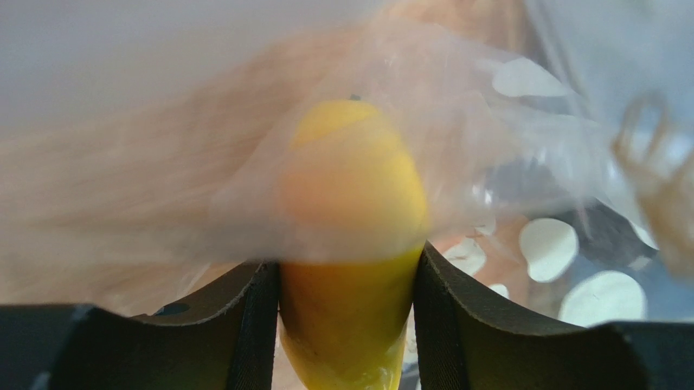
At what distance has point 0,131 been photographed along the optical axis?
112mm

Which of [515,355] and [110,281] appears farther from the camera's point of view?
[110,281]

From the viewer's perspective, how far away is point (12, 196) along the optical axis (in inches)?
4.55

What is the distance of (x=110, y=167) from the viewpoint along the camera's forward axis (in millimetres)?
132

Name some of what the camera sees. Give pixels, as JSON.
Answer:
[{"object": "yellow fruit", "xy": [349, 187]}]

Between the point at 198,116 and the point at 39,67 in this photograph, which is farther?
the point at 198,116

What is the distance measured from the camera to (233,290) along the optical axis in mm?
88

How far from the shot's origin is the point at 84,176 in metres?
0.13

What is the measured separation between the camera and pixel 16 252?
0.12 m

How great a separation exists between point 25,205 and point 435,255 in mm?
140

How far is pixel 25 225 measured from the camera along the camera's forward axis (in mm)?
118

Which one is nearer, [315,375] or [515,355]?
[515,355]

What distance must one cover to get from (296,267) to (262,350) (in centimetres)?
2.8

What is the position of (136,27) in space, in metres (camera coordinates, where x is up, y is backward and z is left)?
(0.064, -0.131, 0.081)

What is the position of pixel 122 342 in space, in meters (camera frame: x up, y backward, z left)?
(-0.018, -0.045, 0.029)

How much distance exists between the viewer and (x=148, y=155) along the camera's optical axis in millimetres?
139

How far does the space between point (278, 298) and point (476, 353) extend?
0.245 ft

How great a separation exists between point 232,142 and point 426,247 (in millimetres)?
98
